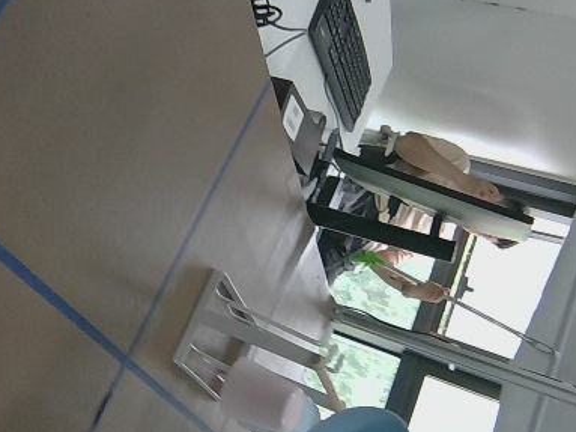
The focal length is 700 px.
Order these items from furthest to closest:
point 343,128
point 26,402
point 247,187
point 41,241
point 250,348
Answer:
point 343,128
point 250,348
point 247,187
point 26,402
point 41,241

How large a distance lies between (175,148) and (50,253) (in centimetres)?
20.0

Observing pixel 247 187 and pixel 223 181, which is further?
pixel 247 187

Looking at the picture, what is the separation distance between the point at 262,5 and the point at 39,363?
554 mm

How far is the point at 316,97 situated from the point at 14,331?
37.86 inches

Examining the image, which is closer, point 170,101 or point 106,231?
point 106,231

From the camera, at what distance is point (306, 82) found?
1324 millimetres

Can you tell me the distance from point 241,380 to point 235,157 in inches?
10.79

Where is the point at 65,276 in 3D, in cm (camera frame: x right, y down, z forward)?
(-19.6, 5.3, 60.0)

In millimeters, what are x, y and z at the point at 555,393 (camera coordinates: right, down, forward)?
(524, 350, 1426)

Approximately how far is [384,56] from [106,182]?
1334 mm

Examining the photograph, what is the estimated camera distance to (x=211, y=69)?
750 mm

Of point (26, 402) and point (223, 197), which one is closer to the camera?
point (26, 402)

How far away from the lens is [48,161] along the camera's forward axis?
21.15 inches

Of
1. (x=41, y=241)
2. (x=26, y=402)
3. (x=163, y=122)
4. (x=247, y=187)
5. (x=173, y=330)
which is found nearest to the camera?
(x=41, y=241)

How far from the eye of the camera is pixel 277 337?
84.1cm

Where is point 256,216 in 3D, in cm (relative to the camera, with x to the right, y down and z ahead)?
(-4.5, 0.0, 99.4)

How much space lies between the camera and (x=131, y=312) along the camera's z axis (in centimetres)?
72.8

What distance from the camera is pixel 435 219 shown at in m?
1.32

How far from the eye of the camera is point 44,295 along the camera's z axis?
0.58 metres

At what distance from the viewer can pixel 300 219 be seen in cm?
118.5

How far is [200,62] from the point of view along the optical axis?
2.362ft

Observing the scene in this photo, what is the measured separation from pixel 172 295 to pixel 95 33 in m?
0.35
